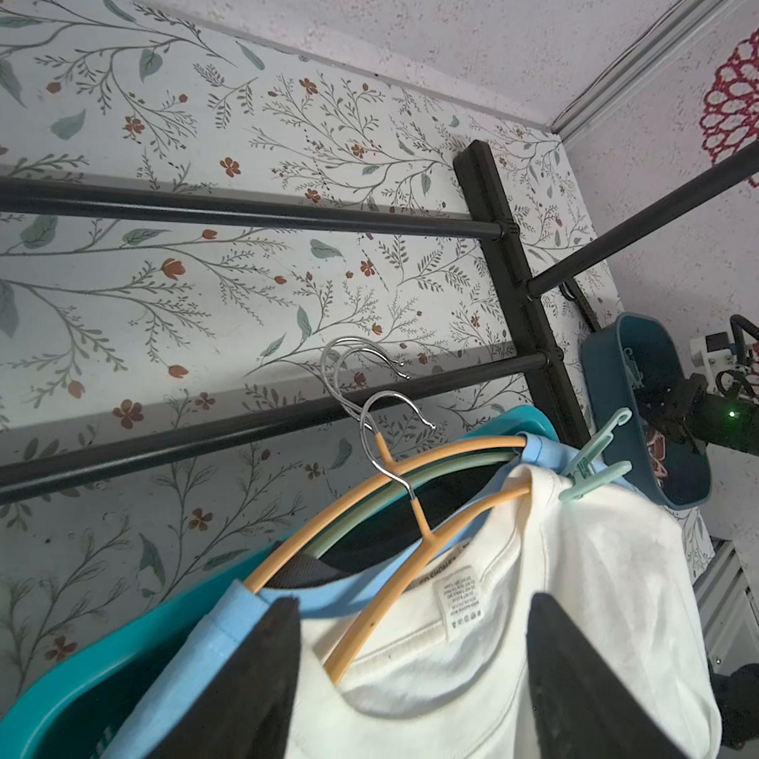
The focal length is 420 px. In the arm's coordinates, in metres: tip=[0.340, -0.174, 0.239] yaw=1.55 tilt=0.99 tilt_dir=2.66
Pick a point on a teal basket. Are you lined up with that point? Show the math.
Teal basket: at (64, 720)
Going straight down, the gripper lands at: (274, 587)
Gap right in the image ≈ -0.065 m
Gap up in the image ≈ -0.040 m
Image right, in the arm's axes = (cos(yaw), sin(yaw)) = (cos(1.55), sin(1.55)) = (0.021, 1.000)
Image up, in the arm's axes = (-sin(yaw), cos(yaw)) = (-1.000, 0.021)
Move = gap right × image right + gap up × image up = -0.065 × (0.021, 1.000) + (-0.040) × (-1.000, 0.021) = (0.039, -0.066) m
Goal = tip + move = (0.340, -0.174) + (0.039, -0.066) = (0.379, -0.240) m
Distance to move = √(0.039² + (-0.066)²) = 0.077 m
Lined up (within 0.02 m)? 0.077 ≥ 0.02, so no
